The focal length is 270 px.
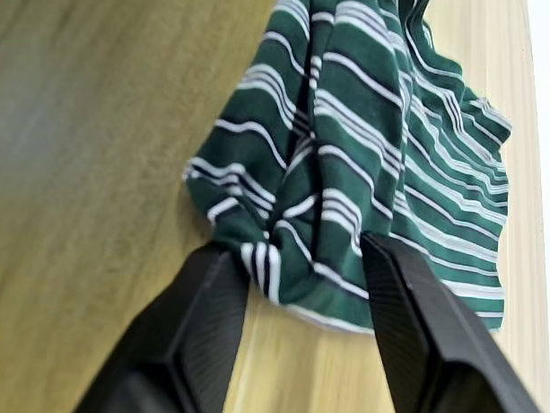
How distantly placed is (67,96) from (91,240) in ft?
0.144

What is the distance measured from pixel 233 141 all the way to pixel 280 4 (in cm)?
6.4

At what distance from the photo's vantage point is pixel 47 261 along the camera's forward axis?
0.257ft

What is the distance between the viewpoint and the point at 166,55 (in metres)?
0.103

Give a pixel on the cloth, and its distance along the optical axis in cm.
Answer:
(376,121), 12.4 cm

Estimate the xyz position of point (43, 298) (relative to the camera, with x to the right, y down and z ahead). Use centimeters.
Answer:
(-6.6, 2.6, 7.8)

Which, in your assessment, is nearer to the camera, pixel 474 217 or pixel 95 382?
pixel 95 382

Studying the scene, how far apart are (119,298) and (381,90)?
133 millimetres

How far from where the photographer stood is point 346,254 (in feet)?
0.326

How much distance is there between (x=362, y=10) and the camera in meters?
0.127

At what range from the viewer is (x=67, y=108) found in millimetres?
84

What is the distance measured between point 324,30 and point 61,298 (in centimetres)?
13.9

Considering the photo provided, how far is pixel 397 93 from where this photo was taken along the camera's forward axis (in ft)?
0.419

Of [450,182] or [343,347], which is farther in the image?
[450,182]

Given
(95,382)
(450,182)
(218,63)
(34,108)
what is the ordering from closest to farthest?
(95,382)
(34,108)
(218,63)
(450,182)

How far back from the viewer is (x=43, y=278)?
0.255ft

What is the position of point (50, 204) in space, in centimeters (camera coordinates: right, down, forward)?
(-6.4, -0.1, 8.0)

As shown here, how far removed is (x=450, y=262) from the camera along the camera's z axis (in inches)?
7.83
